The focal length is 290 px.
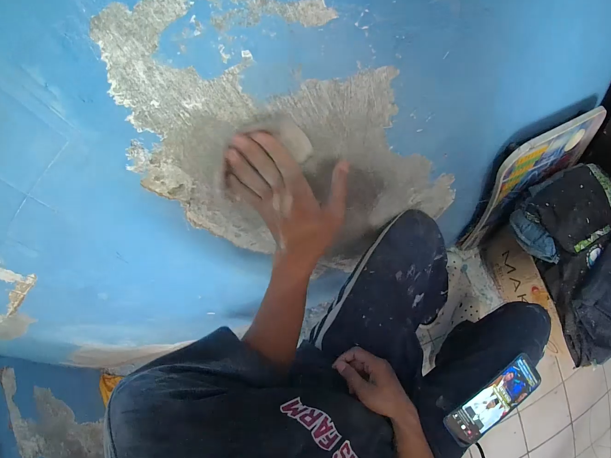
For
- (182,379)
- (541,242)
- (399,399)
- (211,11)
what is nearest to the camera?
(211,11)

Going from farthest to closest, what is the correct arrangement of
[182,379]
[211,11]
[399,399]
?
[399,399] > [182,379] > [211,11]

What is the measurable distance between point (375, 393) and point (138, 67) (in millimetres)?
457

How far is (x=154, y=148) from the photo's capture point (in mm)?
223

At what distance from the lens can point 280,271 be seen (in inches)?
13.83

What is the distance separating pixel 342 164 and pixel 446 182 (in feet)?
0.87

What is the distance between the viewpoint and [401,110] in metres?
0.28

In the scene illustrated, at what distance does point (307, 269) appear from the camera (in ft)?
1.13

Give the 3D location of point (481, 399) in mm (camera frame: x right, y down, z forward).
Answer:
(260, 256, 305)

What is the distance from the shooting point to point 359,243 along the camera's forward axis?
1.891 feet

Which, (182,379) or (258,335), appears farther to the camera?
(258,335)

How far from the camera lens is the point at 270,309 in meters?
0.37

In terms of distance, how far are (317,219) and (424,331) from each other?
710 millimetres

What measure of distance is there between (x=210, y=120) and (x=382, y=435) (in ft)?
1.48

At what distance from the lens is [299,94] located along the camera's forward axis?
228 millimetres

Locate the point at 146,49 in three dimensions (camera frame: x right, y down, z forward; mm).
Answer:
(-111, -123, 143)

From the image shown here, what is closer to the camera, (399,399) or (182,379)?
(182,379)

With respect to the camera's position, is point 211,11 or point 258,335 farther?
point 258,335

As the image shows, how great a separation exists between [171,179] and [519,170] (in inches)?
22.17

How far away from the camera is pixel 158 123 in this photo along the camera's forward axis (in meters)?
0.20

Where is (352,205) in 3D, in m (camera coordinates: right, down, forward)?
(0.071, -0.035, 0.429)

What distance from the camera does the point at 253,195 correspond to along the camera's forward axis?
0.32m

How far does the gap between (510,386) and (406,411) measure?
17.0 cm
